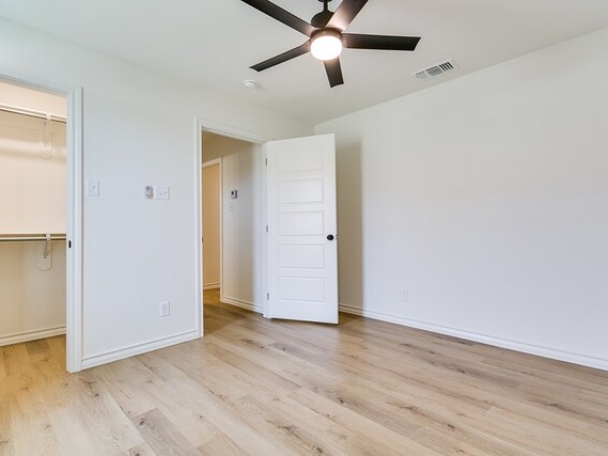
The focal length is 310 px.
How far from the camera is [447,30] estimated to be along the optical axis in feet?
7.19

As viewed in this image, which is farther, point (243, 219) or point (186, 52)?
point (243, 219)

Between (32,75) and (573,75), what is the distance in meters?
3.86

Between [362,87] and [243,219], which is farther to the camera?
[243,219]

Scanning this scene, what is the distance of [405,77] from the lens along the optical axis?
2863mm

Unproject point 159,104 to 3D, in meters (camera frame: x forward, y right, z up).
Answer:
(2.75, -1.25, 1.08)

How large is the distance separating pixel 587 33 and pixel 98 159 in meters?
3.72

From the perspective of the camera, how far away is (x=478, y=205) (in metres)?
2.77

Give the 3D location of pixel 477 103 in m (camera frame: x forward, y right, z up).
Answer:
(2.77, 1.55, 1.11)

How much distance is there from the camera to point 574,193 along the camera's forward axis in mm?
2303

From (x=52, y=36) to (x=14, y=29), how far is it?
201 mm

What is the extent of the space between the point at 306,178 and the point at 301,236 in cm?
63

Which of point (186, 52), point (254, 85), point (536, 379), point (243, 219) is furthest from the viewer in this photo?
point (243, 219)

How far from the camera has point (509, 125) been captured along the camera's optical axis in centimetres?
259

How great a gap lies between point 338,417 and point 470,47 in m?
2.75

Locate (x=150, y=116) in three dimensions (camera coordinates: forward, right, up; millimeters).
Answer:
(2682, -1300, 941)

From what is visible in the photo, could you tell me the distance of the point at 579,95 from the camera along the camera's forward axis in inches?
89.9

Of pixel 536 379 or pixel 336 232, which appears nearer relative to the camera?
pixel 536 379

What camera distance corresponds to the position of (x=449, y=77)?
2861 mm

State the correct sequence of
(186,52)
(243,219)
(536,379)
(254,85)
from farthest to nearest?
(243,219) > (254,85) > (186,52) > (536,379)

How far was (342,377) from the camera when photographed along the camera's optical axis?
213cm

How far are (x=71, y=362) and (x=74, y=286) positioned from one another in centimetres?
53

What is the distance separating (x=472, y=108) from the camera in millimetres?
2797
